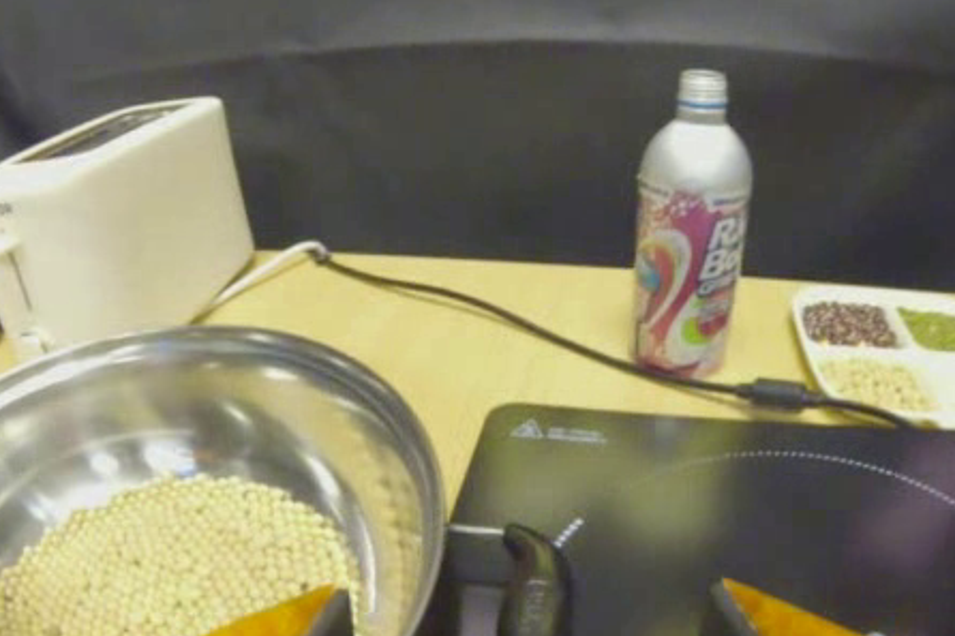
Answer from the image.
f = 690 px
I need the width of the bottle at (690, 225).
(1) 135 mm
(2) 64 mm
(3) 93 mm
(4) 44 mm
2
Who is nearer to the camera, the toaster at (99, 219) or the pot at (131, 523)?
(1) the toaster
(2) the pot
2
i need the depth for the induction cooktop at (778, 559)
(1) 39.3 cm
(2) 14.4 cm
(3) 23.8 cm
3
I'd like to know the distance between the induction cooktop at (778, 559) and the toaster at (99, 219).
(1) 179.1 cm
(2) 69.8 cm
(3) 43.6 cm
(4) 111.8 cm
3
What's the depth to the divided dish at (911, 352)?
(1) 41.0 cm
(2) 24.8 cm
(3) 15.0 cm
1
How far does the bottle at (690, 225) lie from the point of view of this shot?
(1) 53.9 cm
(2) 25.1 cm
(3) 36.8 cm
3
